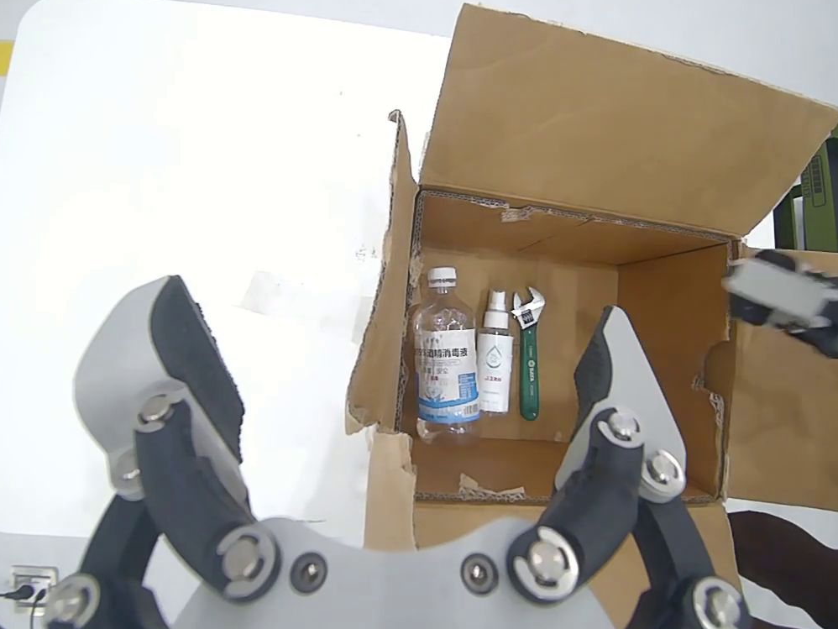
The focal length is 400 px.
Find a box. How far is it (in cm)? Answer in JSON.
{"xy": [589, 170], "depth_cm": 30.1}
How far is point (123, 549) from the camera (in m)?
0.076
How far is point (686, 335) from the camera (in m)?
0.391
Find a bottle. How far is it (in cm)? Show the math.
Pixel: (443, 324)
Edge pixels: (440, 267), (449, 440)
Size in pixels = sqrt((449 - 440)^2 + (440 - 267)^2) = 173 px
Physical size: about 17.6 cm
Depth = focal length * physical size / size in pixels = 400 * 17.6 / 173 = 40.7 cm
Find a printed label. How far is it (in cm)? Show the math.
Pixel: (447, 392)
Edge pixels: (445, 331), (449, 423)
Size in pixels = sqrt((449 - 445)^2 + (423 - 331)^2) = 92 px
Physical size: about 8.9 cm
Depth = focal length * physical size / size in pixels = 400 * 8.9 / 92 = 38.7 cm
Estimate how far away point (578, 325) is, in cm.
48.8
